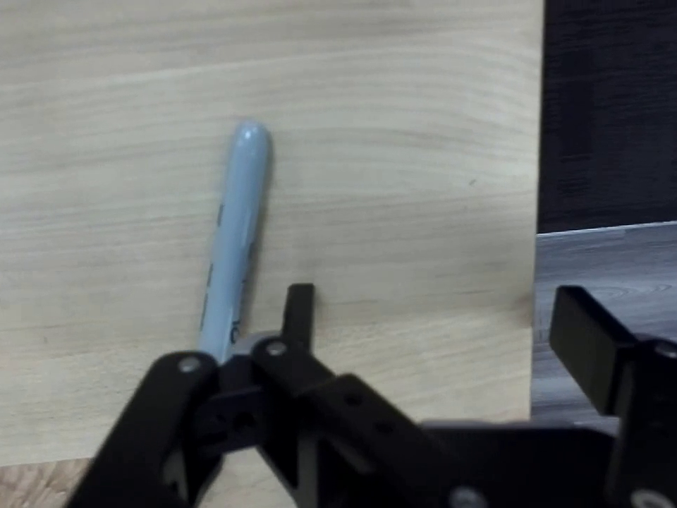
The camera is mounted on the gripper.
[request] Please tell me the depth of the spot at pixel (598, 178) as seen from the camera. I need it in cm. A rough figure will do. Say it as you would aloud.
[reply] One hundred seven centimetres.
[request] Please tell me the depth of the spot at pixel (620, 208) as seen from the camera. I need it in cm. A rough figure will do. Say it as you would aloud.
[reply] One hundred nine centimetres.
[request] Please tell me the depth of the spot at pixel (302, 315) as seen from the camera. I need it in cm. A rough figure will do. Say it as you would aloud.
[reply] Fourteen centimetres.
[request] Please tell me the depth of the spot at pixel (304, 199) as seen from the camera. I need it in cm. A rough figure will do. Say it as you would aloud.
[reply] Sixteen centimetres.
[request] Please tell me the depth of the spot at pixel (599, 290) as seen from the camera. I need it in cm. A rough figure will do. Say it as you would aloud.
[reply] One hundred sixteen centimetres.
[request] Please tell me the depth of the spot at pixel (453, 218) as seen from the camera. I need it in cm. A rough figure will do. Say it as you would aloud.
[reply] Sixteen centimetres.
